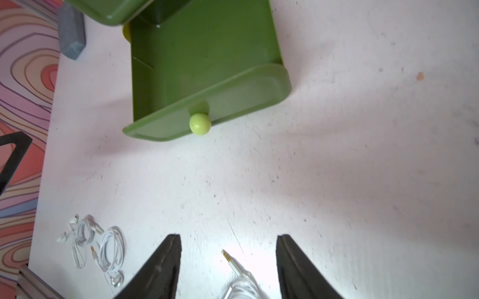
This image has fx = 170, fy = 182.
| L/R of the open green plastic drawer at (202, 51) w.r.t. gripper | left |
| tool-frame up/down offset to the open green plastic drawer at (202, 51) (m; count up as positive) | 0.097 |
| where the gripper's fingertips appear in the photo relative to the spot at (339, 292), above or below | above |
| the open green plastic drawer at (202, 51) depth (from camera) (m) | 0.237 |
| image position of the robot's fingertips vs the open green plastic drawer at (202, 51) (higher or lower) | lower |
